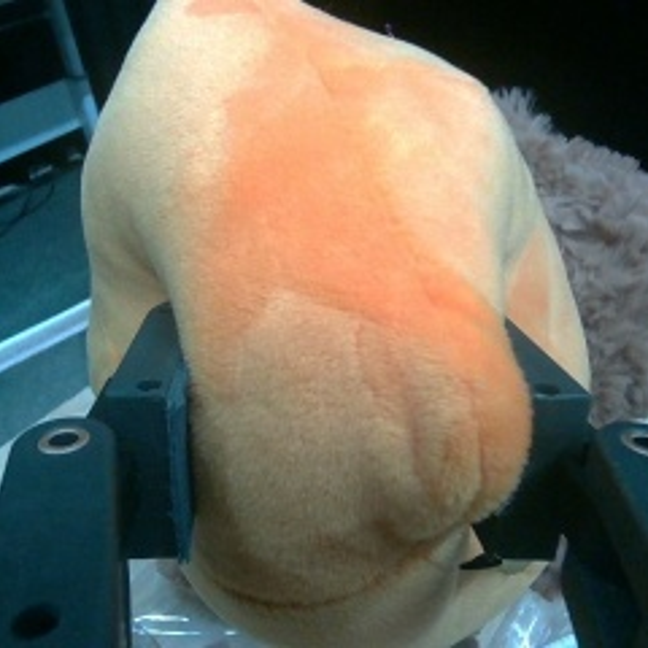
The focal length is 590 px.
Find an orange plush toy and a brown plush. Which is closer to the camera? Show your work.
Orange plush toy: at (330, 311), depth ≈ 7.8 cm
Brown plush: at (641, 255), depth ≈ 19.4 cm
Depths: 7.8 < 19.4
Closer to the camera: orange plush toy
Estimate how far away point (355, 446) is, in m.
0.075
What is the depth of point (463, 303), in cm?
7.7
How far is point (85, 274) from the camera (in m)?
1.657
